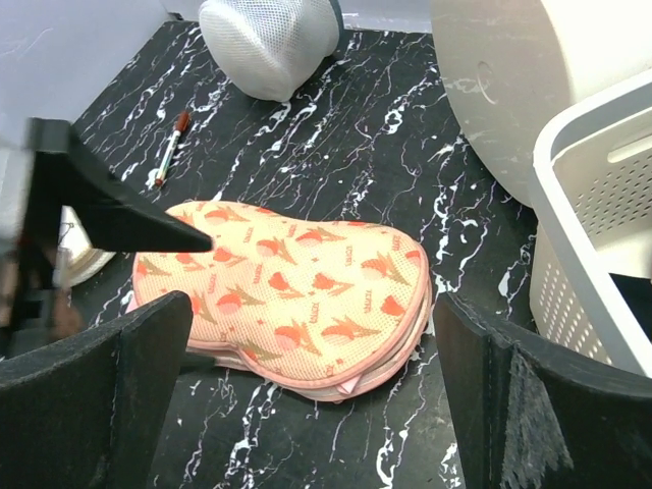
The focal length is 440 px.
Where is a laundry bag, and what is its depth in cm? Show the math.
Position in the image: (290, 285)
Edges: (268, 380), (293, 219)
Size in pixels = √((293 − 268)² + (380 − 219)²) = 163 px
Actual size ≈ 17.0 cm
Depth = focal length × actual size / size in pixels = 440 × 17.0 / 163 = 45.9 cm
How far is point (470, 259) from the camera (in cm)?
43.9
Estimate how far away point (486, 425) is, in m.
0.103
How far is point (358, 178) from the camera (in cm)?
53.1
